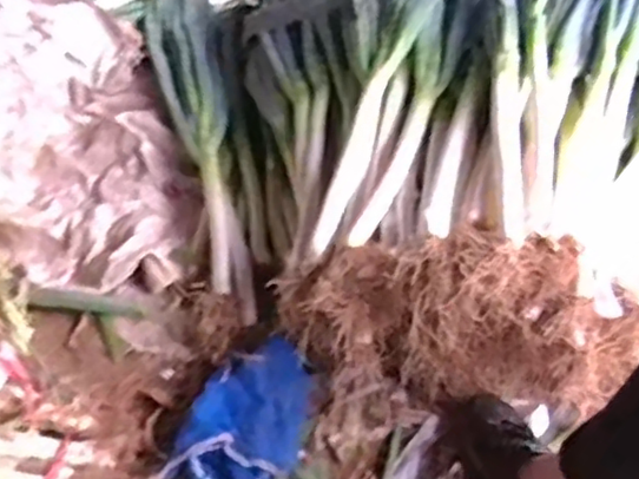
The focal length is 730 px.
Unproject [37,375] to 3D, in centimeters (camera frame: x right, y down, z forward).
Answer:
(-32.9, 16.8, 96.4)

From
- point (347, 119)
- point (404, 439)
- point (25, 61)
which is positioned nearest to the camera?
point (404, 439)

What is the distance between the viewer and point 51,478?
2.871ft

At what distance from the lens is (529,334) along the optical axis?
85.1cm

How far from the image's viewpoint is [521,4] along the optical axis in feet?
3.66

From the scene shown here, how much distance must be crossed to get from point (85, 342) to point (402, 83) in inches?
23.54

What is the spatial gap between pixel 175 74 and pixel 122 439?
76.2 cm

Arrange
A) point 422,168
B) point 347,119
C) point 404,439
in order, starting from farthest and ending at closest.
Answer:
point 347,119 > point 422,168 > point 404,439

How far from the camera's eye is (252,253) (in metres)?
1.15

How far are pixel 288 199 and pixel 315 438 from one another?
42.1cm

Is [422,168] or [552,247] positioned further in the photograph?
[422,168]

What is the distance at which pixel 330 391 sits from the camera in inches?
39.01

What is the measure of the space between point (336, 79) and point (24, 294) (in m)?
0.56

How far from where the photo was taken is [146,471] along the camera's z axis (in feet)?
2.99

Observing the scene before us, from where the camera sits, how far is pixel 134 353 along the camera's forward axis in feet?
3.59

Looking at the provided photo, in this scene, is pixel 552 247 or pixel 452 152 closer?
pixel 552 247

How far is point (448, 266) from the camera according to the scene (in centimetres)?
85.0

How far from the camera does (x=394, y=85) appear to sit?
113.7 cm

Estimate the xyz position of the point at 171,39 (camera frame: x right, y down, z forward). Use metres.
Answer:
(-0.275, -0.388, 1.565)

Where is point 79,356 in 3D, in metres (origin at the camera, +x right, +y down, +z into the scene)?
(-0.318, 0.165, 1.087)

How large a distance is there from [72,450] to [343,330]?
0.34 metres

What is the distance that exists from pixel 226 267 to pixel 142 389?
21.6 centimetres
